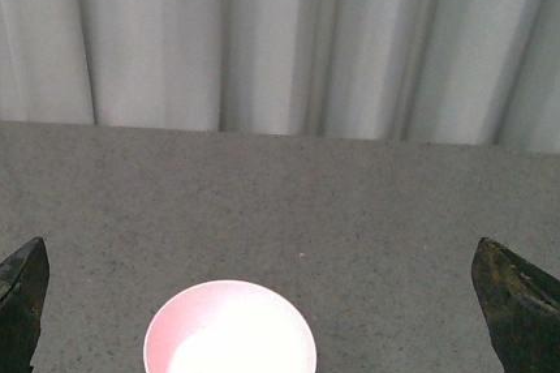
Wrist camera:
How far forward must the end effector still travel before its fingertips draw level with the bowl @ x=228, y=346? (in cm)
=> 20.2 cm.
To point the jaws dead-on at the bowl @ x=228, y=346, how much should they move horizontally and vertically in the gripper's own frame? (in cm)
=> Right 0.8 cm; down 29.0 cm.
